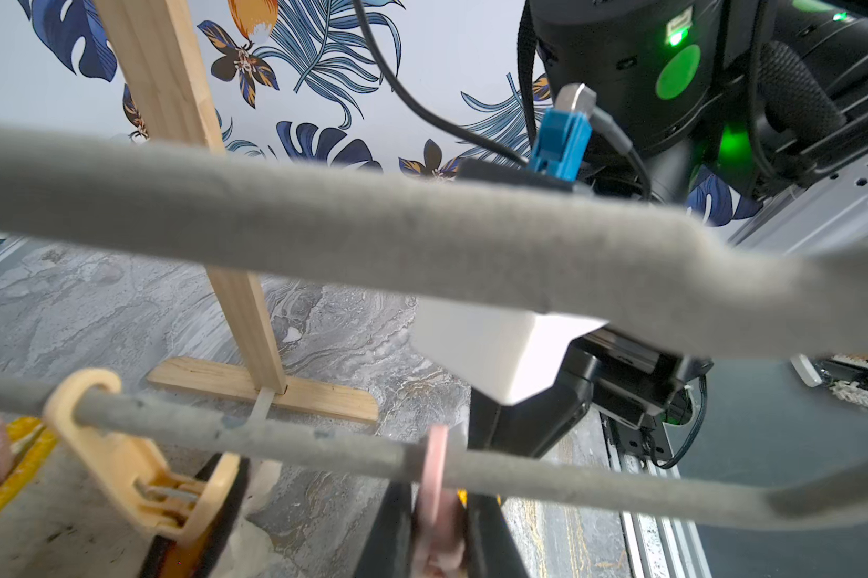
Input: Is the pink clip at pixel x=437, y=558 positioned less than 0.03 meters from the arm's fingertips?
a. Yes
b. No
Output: a
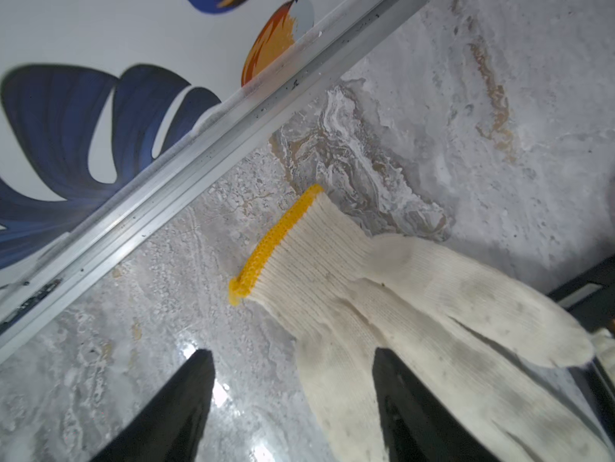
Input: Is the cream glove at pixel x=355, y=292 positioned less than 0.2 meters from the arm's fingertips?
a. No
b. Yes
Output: b
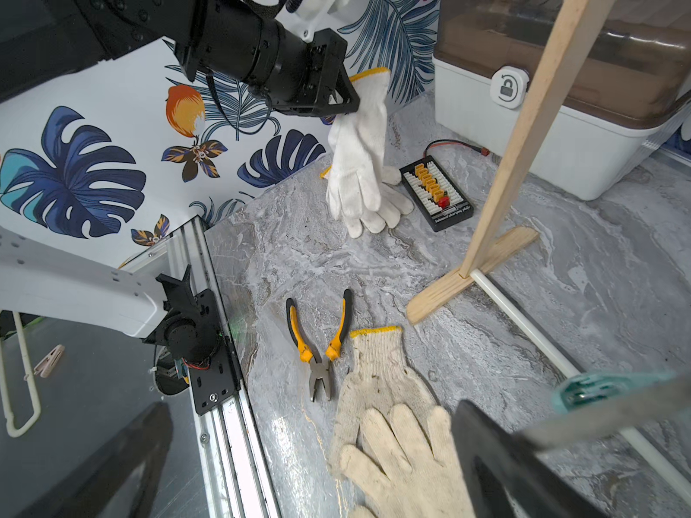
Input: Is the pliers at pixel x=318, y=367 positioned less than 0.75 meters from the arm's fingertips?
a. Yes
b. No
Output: a
